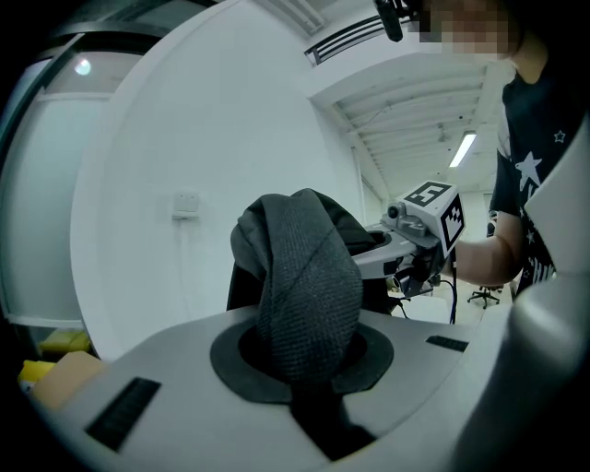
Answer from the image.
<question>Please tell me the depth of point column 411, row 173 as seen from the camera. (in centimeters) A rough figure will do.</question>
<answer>275 cm</answer>
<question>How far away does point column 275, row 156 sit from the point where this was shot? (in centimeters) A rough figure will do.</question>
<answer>69 cm</answer>
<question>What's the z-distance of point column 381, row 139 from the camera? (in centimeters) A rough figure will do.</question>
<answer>182 cm</answer>
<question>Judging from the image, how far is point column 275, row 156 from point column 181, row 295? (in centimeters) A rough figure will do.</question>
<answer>75 cm</answer>
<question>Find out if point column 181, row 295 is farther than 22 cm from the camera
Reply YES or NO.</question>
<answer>YES</answer>
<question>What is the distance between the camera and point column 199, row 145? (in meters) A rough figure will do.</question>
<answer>0.41 m</answer>
